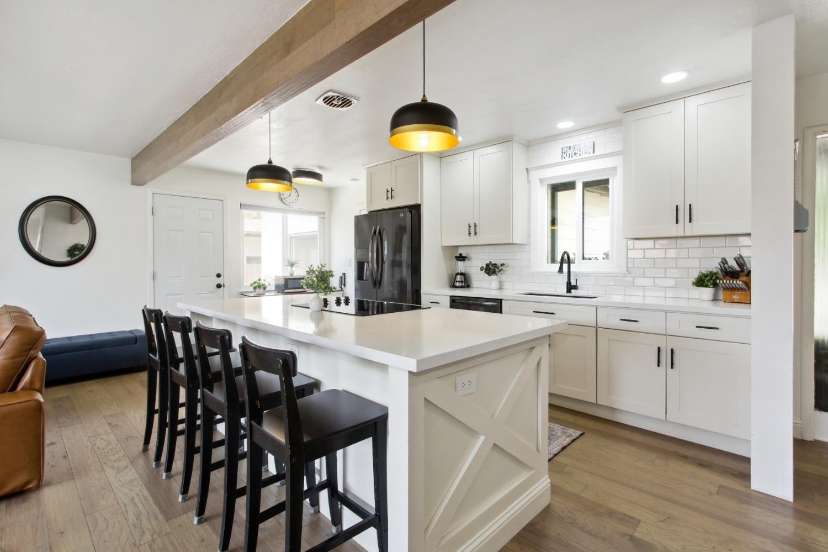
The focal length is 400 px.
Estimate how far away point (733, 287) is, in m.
2.773
